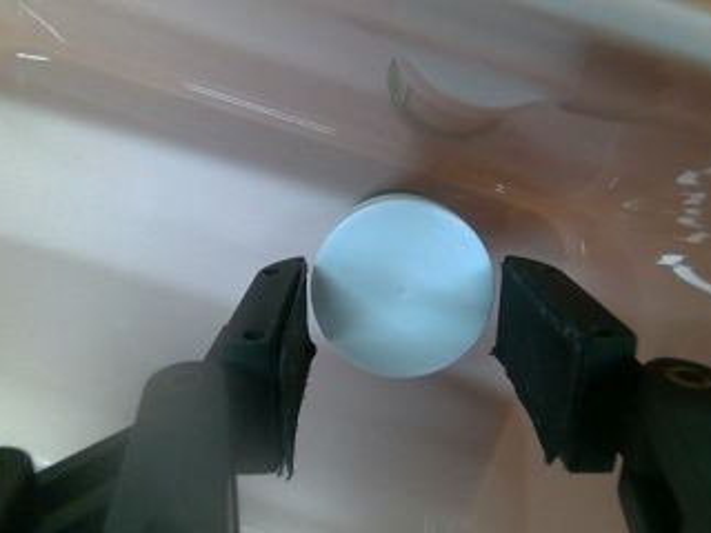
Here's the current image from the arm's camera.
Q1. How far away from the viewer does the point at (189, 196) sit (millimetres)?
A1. 161 mm

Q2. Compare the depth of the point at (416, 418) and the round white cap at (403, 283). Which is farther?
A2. the point at (416, 418)

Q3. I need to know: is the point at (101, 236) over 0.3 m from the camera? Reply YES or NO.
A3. NO

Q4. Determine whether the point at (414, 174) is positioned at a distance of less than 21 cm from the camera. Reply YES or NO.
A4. YES

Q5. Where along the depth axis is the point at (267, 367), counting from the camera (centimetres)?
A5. 7.2 cm

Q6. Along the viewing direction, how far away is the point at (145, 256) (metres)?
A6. 0.166 m

